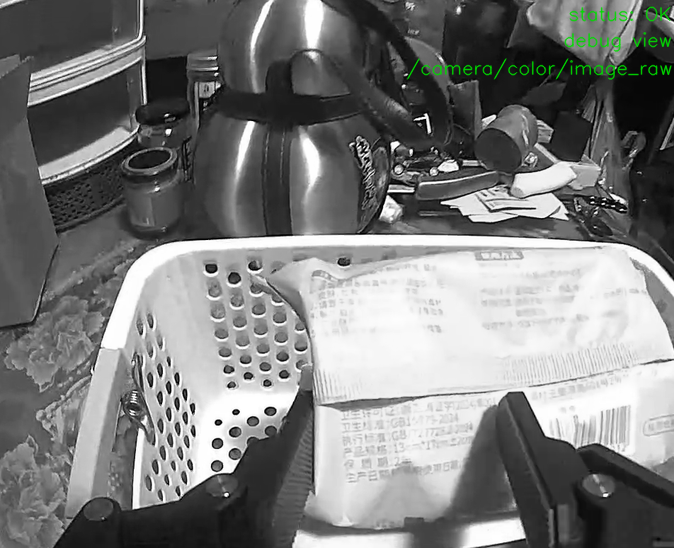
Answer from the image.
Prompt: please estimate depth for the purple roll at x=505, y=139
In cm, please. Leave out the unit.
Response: 48.0

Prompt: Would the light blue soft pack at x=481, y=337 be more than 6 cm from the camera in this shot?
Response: Yes.

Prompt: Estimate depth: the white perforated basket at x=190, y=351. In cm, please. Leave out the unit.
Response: 23.6

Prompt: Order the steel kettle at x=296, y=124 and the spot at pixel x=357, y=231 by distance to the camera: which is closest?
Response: steel kettle at x=296, y=124

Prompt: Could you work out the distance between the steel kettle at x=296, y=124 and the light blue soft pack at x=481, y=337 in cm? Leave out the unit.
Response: 22.0

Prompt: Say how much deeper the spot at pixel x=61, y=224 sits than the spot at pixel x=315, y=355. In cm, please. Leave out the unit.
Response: 29.6

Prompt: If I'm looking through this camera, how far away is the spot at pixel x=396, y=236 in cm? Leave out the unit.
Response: 22.7

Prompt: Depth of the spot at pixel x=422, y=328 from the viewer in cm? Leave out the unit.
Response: 12.1

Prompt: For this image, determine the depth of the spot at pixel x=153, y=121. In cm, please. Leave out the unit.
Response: 39.8

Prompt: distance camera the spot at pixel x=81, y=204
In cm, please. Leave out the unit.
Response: 41.8

